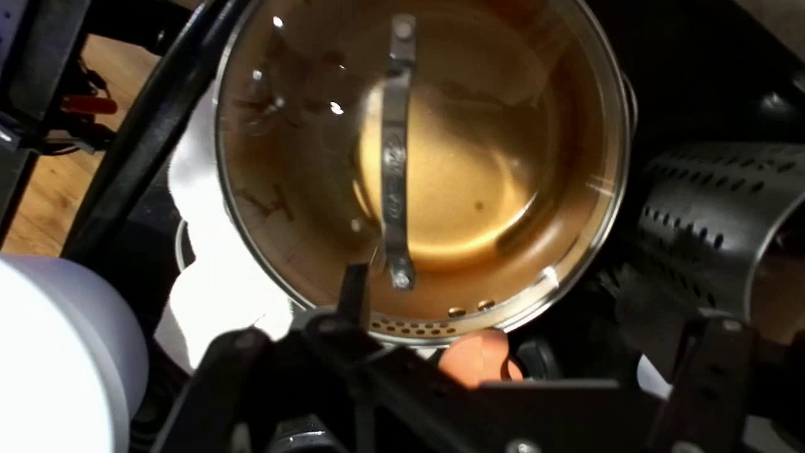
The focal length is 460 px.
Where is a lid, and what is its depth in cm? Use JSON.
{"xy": [516, 133], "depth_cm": 35.1}
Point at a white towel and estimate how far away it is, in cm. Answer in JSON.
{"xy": [227, 297], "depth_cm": 36.5}
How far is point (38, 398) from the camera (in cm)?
32.2
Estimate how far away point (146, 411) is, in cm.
46.4
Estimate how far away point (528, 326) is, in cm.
41.1
